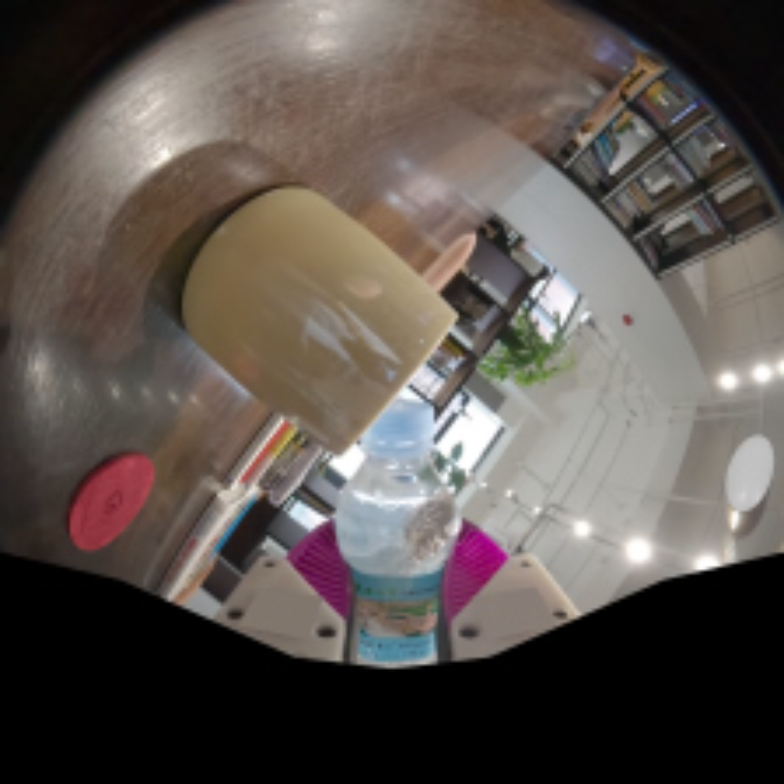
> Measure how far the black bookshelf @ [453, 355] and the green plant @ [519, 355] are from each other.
The green plant @ [519, 355] lies at a distance from the black bookshelf @ [453, 355] of about 457 mm.
